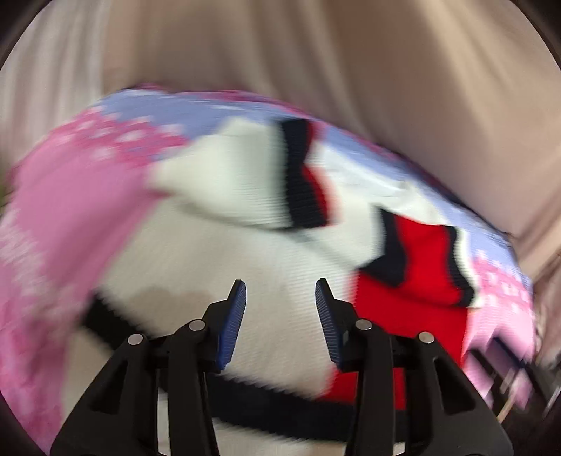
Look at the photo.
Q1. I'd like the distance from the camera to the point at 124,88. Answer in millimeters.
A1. approximately 381 millimeters

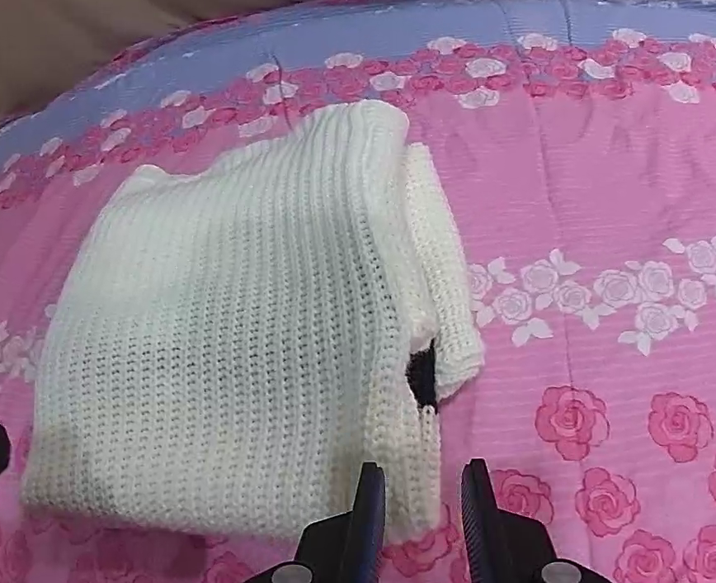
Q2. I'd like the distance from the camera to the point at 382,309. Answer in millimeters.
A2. approximately 195 millimeters

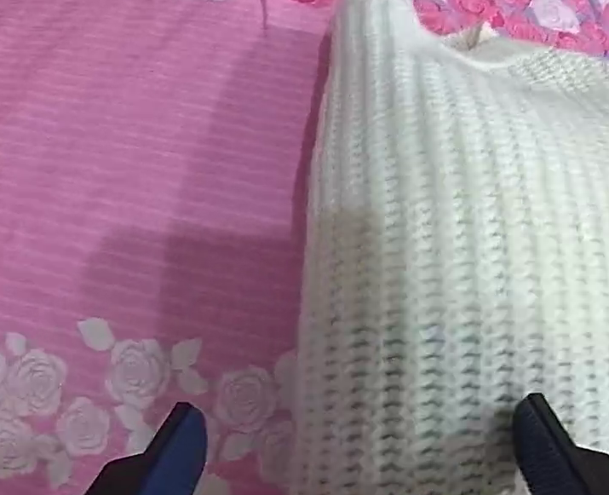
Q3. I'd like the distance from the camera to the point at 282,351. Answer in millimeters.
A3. approximately 186 millimeters

